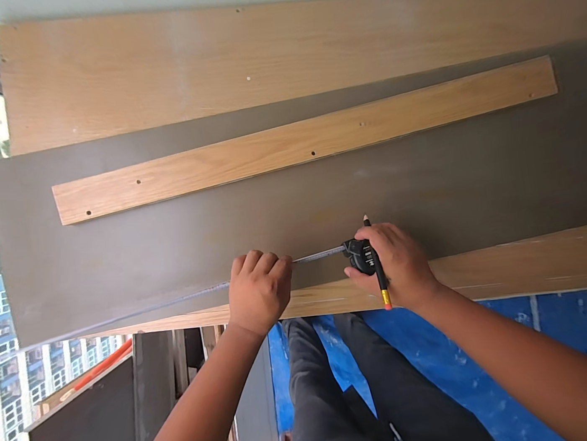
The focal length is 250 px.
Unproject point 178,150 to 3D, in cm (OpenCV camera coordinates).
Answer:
(-22.8, -13.9, 49.0)

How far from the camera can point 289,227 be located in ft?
1.735

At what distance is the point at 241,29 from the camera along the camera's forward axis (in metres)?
0.467

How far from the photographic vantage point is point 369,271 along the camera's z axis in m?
0.396

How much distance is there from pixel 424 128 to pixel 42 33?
2.429ft

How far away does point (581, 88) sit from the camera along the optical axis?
0.642 m

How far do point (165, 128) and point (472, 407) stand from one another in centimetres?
151.9

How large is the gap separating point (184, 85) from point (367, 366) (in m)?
0.856

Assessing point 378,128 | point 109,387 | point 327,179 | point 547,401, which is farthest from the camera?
point 109,387

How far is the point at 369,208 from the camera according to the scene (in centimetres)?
49.3

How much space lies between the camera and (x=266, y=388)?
1047 mm

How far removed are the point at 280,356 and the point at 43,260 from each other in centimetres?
90.4

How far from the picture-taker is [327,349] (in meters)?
1.123

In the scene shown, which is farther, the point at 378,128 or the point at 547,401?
the point at 378,128

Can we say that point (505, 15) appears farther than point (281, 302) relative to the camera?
Yes

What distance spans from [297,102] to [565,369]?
537 millimetres

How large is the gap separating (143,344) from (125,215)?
1.632 feet

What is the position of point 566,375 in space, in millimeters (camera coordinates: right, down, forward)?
(298, 169, 270)

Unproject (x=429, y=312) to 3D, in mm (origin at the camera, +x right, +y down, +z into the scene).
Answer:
(186, 126, 339)

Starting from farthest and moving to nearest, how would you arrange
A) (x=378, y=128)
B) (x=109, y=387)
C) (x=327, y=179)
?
(x=109, y=387) > (x=327, y=179) > (x=378, y=128)

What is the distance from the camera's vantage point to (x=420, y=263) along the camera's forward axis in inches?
13.89

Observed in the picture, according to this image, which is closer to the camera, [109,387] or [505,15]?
[505,15]

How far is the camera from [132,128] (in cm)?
47.9
